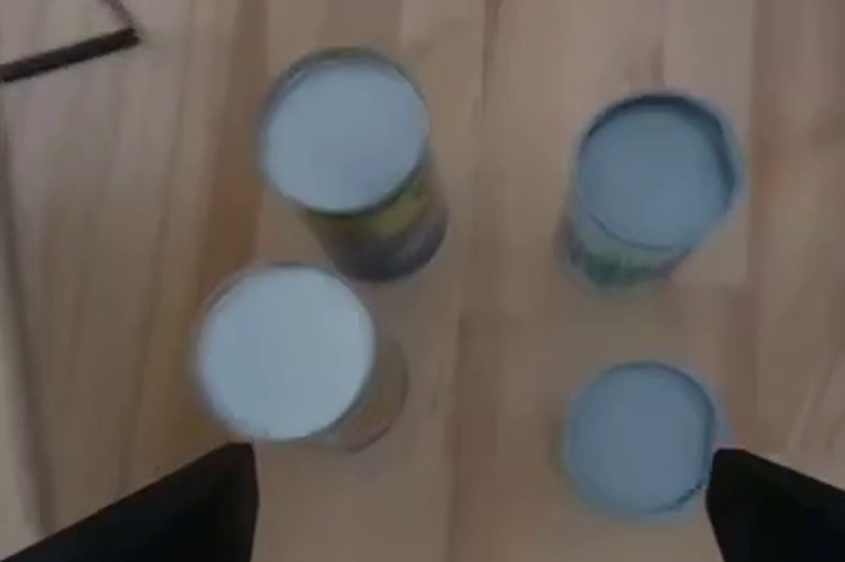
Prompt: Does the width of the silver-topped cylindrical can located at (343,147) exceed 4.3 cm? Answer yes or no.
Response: yes

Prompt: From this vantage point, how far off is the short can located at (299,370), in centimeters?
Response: Maybe 26.0 cm.

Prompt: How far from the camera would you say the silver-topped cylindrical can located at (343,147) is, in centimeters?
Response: Depth: 27.3 cm.

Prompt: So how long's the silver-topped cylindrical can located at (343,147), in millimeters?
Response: Around 106 mm long.

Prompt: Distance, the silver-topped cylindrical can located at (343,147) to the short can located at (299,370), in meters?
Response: 0.087 m

